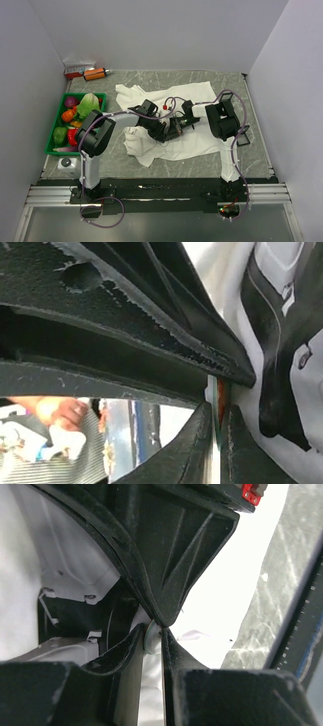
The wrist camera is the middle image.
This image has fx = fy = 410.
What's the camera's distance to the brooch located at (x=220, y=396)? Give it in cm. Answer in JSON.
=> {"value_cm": 15}
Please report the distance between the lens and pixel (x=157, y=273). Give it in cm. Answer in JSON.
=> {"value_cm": 12}
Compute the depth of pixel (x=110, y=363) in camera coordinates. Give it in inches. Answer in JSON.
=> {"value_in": 5}
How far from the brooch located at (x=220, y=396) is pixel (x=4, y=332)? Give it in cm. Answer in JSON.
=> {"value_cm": 7}
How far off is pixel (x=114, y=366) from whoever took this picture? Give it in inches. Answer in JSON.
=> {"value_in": 5}
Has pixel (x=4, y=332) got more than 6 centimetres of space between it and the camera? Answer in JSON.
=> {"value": true}
